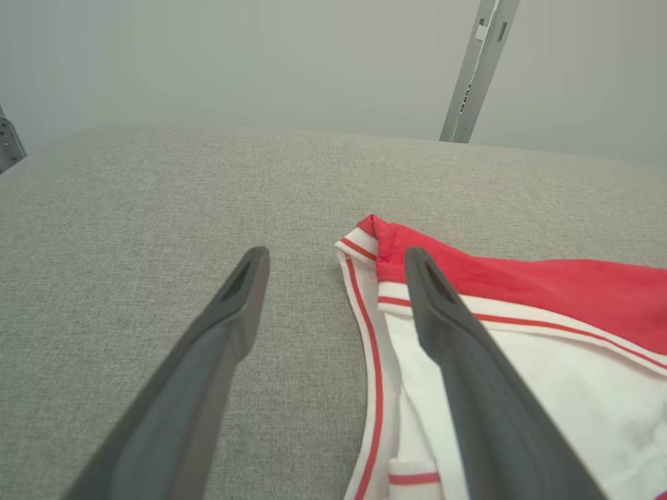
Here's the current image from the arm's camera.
Give an estimate of the distance between the point at (244, 374) and the point at (351, 19).
A: 26.6 in
B: 58.3 in
C: 127.4 in
A

Give an estimate of the distance between the point at (317, 301) and the point at (44, 225).
A: 8.6 in
B: 18.3 in
C: 4.1 in
D: 1.9 in
A

Give an estimate of the distance between the point at (510, 195) and the point at (431, 301).
A: 7.8 in
B: 12.1 in
B

camera to the point at (242, 284) longer than camera to the point at (317, 301)?
A: Yes
B: No
B

Which is more close to camera, the point at (510, 195) or the point at (44, 225)?
A: the point at (510, 195)
B: the point at (44, 225)
B

Distance of the point at (351, 19) from the lens?
A: 2.9 in
B: 12.0 in
C: 24.5 in
D: 5.9 in
C

Given the point at (431, 301) and the point at (244, 374), return the one farther from the camera.
A: the point at (244, 374)
B: the point at (431, 301)
A

